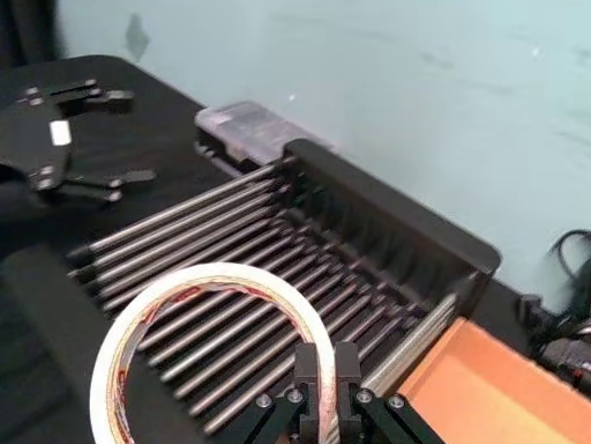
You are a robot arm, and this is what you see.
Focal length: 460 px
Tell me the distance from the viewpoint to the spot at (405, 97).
Around 17.3 in

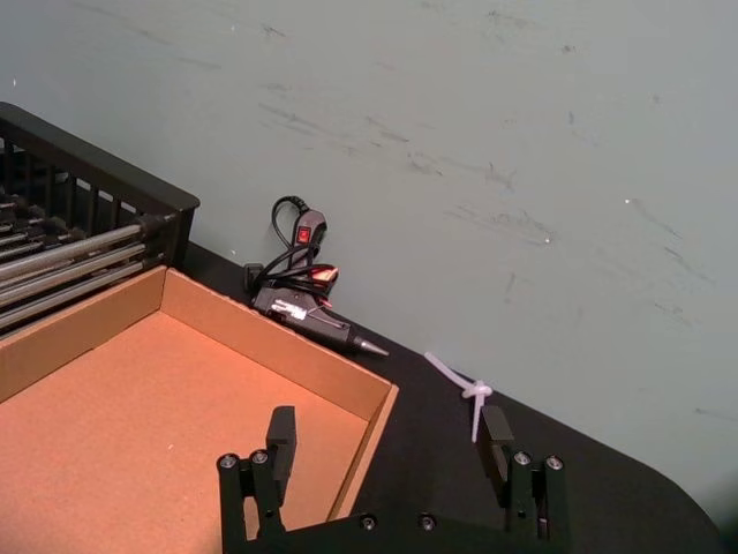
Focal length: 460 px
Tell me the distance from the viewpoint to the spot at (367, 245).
Around 16.4 in

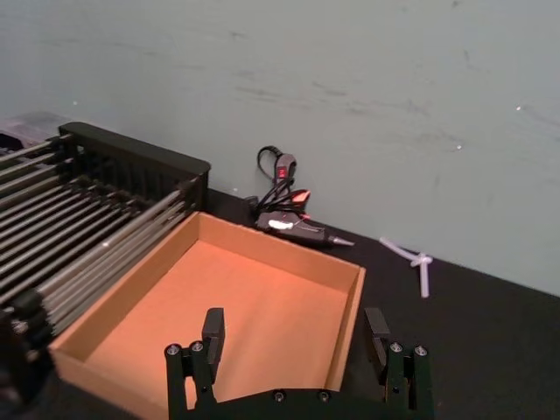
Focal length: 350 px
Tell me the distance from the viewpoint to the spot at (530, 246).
Around 16.0 in

